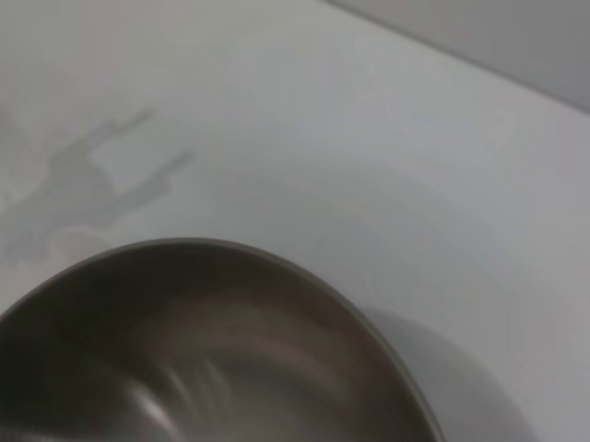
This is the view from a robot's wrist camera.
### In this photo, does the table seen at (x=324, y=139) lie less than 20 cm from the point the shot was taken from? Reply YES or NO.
NO.

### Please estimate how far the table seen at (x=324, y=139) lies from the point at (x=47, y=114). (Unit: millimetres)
236 mm.

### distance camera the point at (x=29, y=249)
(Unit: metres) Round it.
0.40 m.

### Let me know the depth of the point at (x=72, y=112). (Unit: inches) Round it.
18 in.

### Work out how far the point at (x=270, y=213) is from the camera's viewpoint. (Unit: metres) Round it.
0.38 m.

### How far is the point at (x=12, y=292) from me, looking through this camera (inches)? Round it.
15 in.

